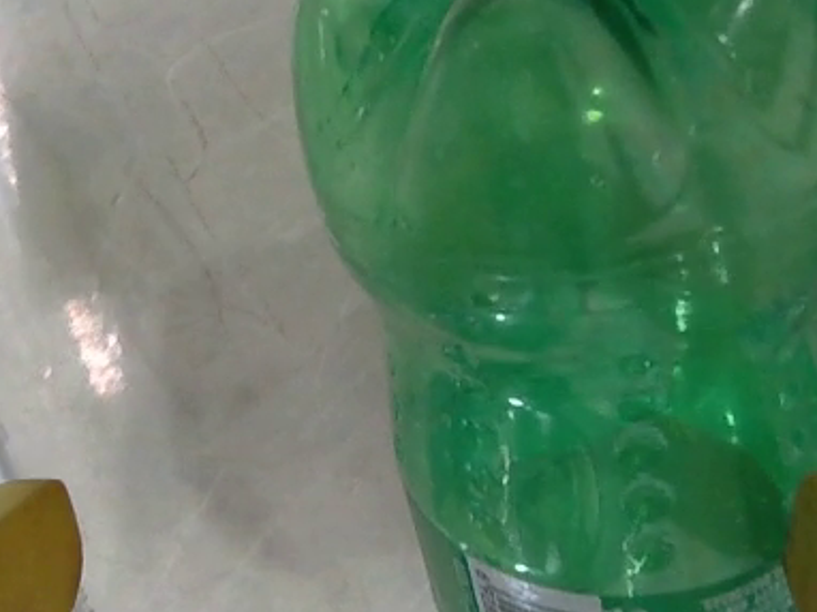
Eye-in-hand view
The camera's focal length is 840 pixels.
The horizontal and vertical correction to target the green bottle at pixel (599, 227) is 1cm right and 4cm up.
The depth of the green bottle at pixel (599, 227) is 8cm.
